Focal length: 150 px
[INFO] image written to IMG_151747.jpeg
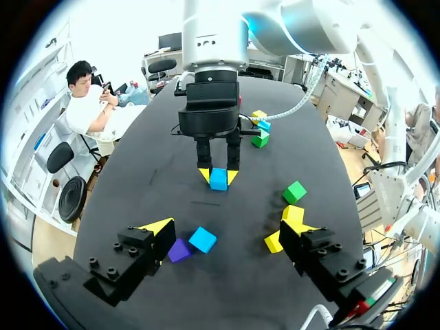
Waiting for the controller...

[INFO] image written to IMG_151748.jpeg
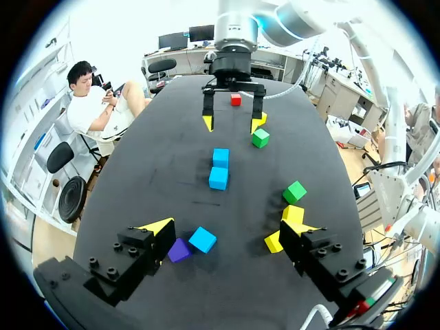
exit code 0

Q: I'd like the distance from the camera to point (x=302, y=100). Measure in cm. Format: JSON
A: {"value_cm": 52.2}
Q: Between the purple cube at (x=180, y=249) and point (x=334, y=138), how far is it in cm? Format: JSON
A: {"value_cm": 203.7}
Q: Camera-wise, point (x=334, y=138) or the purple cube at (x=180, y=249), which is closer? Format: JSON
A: {"value": "purple cube at (x=180, y=249)"}
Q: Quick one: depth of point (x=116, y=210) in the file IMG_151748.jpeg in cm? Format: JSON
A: {"value_cm": 23.4}
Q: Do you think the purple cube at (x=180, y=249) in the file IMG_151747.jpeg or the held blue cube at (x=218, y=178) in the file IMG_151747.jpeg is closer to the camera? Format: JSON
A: {"value": "purple cube"}
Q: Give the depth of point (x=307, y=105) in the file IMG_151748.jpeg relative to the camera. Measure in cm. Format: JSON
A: {"value_cm": 49.7}
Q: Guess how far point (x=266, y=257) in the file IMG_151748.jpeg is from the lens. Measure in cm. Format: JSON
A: {"value_cm": 20.1}
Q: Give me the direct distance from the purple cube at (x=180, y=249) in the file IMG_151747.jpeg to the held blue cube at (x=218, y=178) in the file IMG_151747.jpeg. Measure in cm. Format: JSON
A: {"value_cm": 13.9}
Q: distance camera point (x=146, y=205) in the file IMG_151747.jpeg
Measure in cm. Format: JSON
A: {"value_cm": 24.9}
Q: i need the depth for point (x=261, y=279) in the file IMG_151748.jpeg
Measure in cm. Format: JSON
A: {"value_cm": 17.9}
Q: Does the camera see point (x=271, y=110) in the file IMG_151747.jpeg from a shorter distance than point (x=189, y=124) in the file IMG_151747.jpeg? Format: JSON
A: {"value": false}
